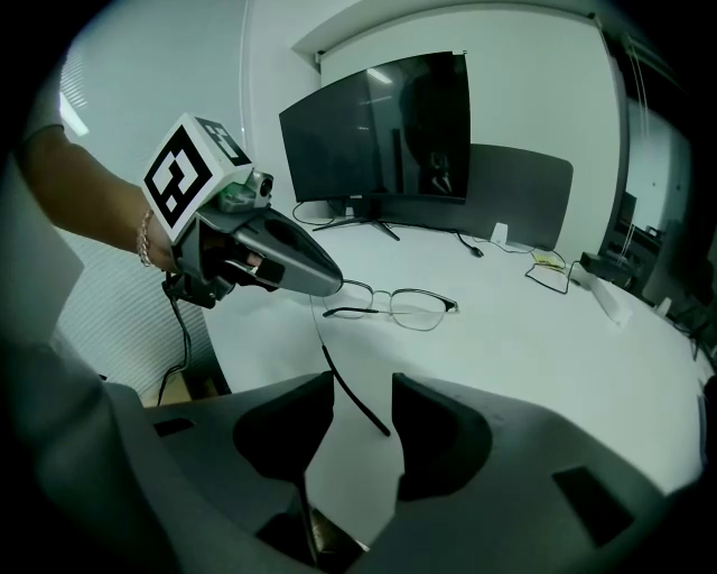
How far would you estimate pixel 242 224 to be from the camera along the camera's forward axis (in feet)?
0.37

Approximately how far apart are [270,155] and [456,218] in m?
0.89

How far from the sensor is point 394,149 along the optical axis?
359mm

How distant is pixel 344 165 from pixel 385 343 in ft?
1.75

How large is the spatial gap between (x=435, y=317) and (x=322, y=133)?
2.042 ft

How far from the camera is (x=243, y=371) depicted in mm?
155

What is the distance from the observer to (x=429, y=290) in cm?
24.9

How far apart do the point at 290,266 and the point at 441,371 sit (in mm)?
165

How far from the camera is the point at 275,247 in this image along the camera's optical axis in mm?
128

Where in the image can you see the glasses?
(408, 306)

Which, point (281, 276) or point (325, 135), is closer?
point (281, 276)

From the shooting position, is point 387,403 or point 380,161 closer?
point 387,403

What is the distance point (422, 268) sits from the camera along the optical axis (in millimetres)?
308

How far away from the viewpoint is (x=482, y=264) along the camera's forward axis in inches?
12.16

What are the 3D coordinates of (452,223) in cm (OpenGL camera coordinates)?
(27.8, 20.3, -46.4)

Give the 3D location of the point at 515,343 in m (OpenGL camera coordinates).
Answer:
(0.178, -0.061, -0.150)

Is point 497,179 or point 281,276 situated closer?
point 281,276

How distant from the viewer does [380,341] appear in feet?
0.59
